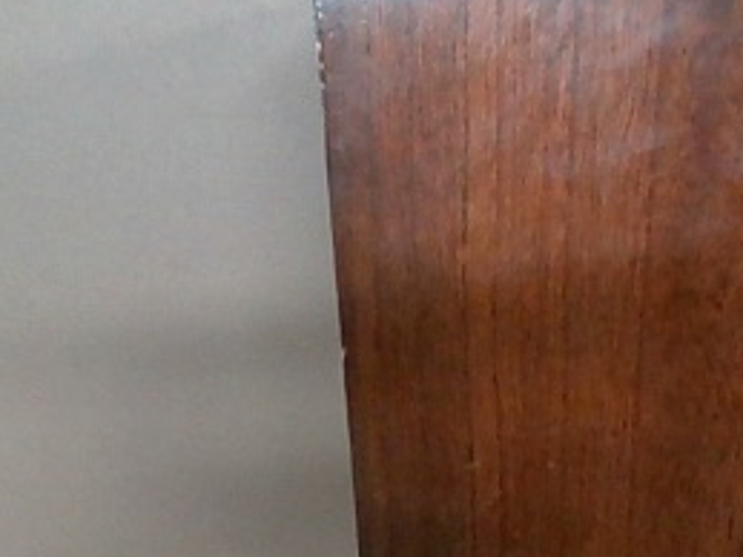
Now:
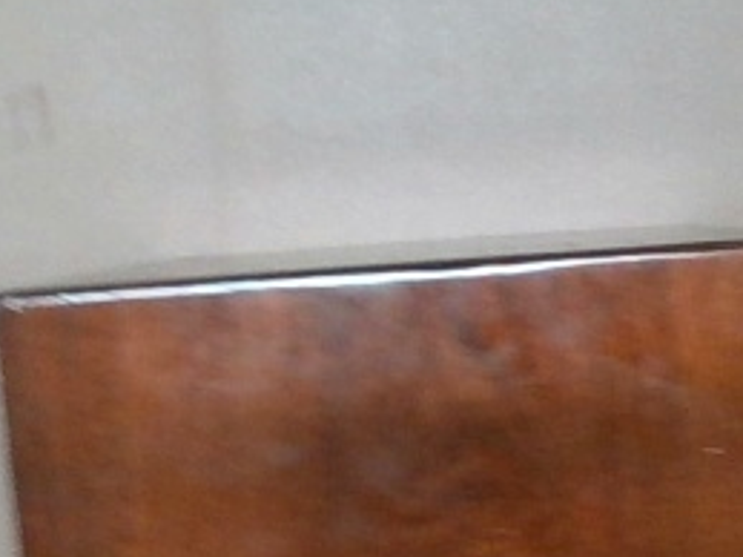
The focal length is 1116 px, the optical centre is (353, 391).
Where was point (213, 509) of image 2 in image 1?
[562, 203]
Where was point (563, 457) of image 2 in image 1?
out of view
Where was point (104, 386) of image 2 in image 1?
[444, 60]
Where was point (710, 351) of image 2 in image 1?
out of view
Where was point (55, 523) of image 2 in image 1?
[379, 224]
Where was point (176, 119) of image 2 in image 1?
out of view
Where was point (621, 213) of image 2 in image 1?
out of view
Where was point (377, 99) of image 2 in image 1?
out of view
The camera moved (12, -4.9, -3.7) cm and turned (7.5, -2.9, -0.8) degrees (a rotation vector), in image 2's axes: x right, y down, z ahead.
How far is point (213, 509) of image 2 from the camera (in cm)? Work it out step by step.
Match in image 1: (562, 203)
Lens distortion: small
With the camera's turn undone = (562, 203) rotated by (-7.5, 2.9, 0.8) degrees = (620, 353)
Parallax in x = 620 - 213 = 407 px
Pixels from centre = 620 - 353 = 267 px
Depth = (focal length * move right - pixels from centre * move ahead) / parallax = (1116 * 12 - 267 * (-3.7)) / 407 = (13392 - (-987.9)) / 407 = 14379.9 / 407 = 35.3 cm
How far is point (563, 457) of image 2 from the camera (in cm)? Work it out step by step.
Match in image 1: out of view, so can't triangulate
Depth: about 34.4 cm
